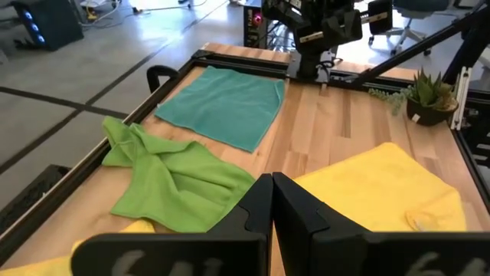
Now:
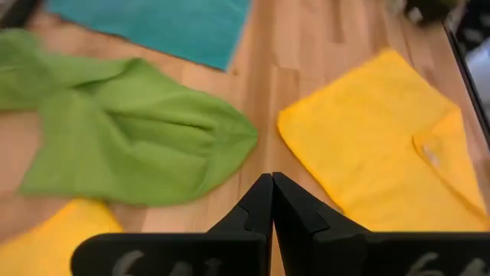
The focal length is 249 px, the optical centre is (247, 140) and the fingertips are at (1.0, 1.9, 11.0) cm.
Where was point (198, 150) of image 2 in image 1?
[220, 200]
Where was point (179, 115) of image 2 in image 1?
[213, 177]
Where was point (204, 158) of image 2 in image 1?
[222, 206]
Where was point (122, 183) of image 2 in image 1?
[168, 213]
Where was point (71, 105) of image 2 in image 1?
[150, 165]
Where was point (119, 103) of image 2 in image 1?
[177, 166]
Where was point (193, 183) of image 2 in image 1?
[211, 222]
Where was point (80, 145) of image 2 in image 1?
[149, 187]
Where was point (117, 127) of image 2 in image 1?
[172, 180]
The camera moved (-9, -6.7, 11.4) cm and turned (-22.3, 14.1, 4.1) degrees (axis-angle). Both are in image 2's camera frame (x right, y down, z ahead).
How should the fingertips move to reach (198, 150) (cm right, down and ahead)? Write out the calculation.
Same point in image 1: (220, 200)
Lens distortion: small
Without the rotation = (220, 200) rotated by (22.3, -14.1, -4.1) degrees = (156, 106)
Parallax in y = 106 - 150 = -44 px
Pixels from centre = 106 - 140 = -34 px
Depth = (focal length * move down - pixels from centre * move ahead) / parallax = (249 * (-6.7) - (-34) * 11.4) / (-44) = (-1668.3 - (-387.6)) / (-44) = -1280.7 / (-44) = 29.1 cm
Right of the camera = (x - centre x) * depth / focal length = (198 - 247) * 29.1 / 249 = -5.7 cm
Down from the camera = (y - centre y) * depth / focal length = (150 - 140) * 29.1 / 249 = 1.2 cm
Offset = (right, down, depth) - fingertips = (-5.7, 1.2, 29.1) - (1.0, 1.9, 11.0) = (-6.7, -0.7, 18.1) cm
Would the fingertips close on that exact spot? no
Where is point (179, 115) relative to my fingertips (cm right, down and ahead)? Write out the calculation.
Same point in image 1: (213, 177)
Lens distortion: small
Without the rotation = (213, 177) rotated by (22.3, -14.1, -4.1) degrees = (144, 82)
Parallax in x = 144 - 179 = -35 px
Pixels from centre = 144 - 247 = -103 px
Depth = (focal length * move right - pixels from centre * move ahead) / parallax = (249 * (-9) - (-103) * 11.4) / (-35) = (-2241 - (-1174.2)) / (-35) = -1066.8 / (-35) = 30.5 cm
Right of the camera = (x - centre x) * depth / focal length = (179 - 247) * 30.5 / 249 = -8.3 cm
Down from the camera = (y - centre y) * depth / focal length = (115 - 140) * 30.5 / 249 = -3.1 cm
Offset = (right, down, depth) - fingertips = (-8.3, -3.1, 30.5) - (1.0, 1.9, 11.0) = (-9.3, -5.0, 19.5) cm
Would the fingertips close on that exact spot? no
